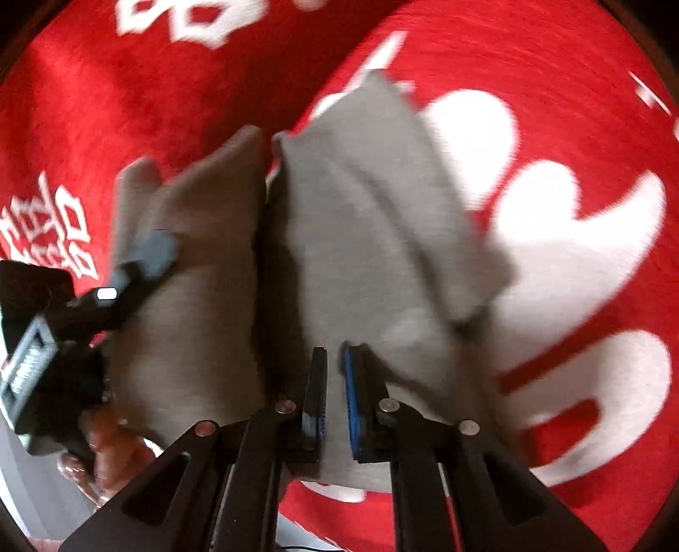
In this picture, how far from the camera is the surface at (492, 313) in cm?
11.1
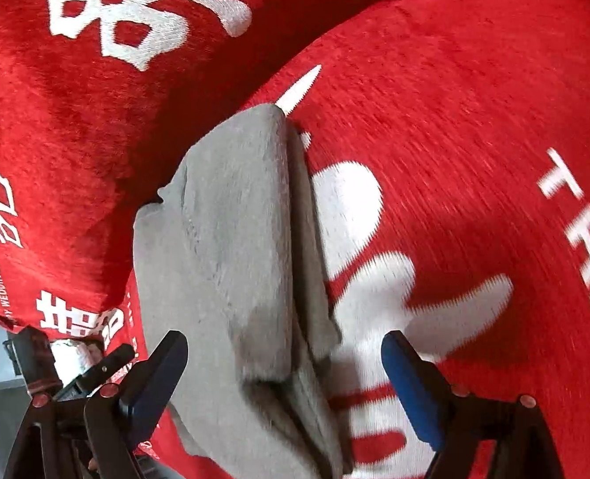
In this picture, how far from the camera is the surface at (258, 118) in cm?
15.8
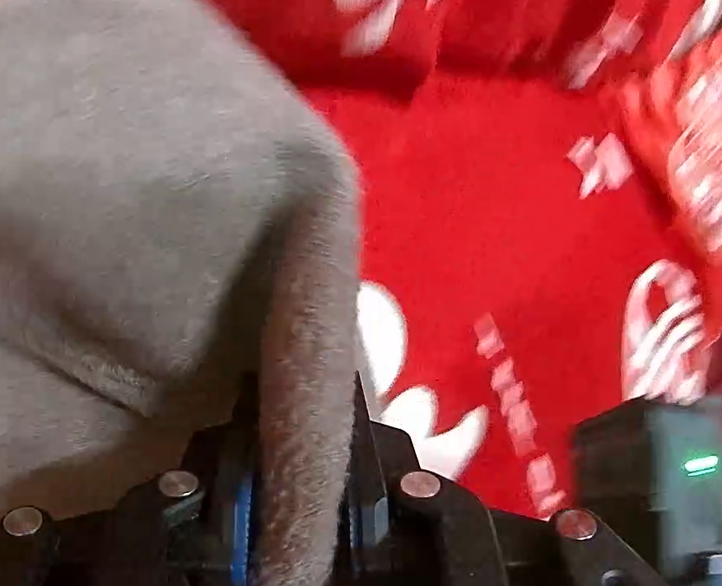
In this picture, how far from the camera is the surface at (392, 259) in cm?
28.9
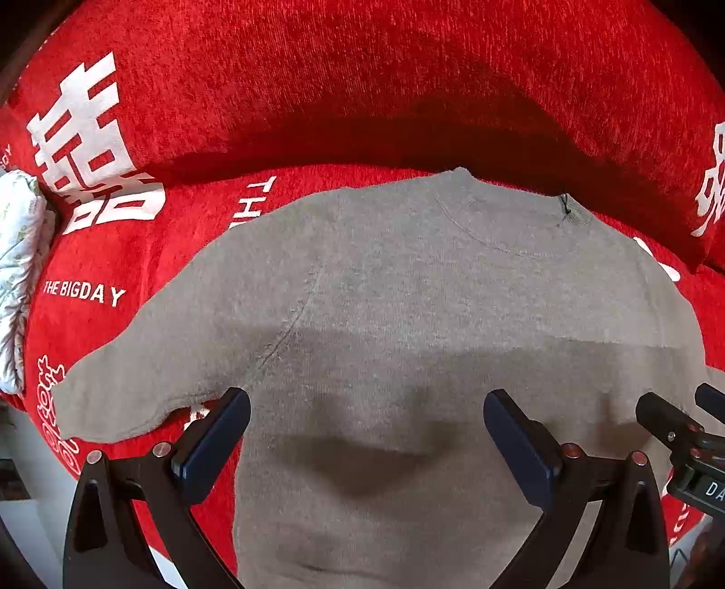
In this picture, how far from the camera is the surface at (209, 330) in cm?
17.8
